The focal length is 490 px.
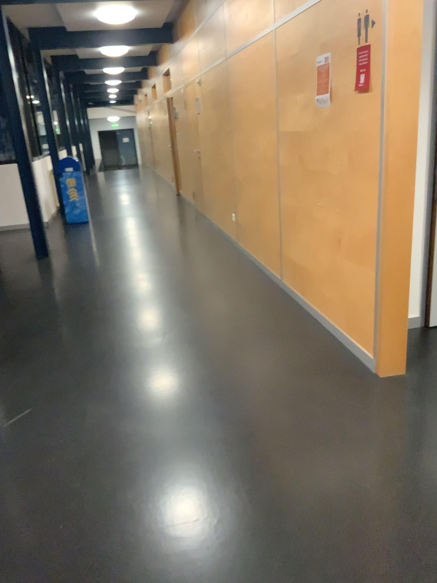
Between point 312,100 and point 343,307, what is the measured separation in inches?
52.2

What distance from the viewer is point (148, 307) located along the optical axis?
411cm

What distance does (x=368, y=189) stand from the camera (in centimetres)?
254

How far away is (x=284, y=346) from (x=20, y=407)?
1.64 m

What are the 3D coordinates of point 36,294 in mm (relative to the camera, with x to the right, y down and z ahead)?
(-1740, 83, 4676)

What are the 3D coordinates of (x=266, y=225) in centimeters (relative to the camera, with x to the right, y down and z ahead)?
(44, -54, 441)

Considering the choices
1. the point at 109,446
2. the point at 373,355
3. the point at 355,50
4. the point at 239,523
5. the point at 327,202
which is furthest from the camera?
the point at 327,202

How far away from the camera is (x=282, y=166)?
380 cm

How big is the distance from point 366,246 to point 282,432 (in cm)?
109

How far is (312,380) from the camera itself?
2.76 m

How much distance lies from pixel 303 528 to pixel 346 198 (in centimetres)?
179

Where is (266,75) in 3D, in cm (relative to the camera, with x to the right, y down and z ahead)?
(39, -168, 389)

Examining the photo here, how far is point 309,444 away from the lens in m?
2.21

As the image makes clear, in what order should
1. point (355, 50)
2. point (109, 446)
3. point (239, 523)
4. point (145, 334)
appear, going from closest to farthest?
point (239, 523) < point (109, 446) < point (355, 50) < point (145, 334)

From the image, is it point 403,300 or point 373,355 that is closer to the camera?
point 403,300

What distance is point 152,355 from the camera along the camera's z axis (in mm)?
3232

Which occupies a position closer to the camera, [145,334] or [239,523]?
[239,523]

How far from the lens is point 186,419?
2486mm

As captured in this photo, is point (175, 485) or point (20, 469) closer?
point (175, 485)

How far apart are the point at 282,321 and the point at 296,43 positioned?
1.91 meters

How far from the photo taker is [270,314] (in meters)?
3.78

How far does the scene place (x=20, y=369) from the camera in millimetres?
3162

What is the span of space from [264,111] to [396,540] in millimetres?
3340
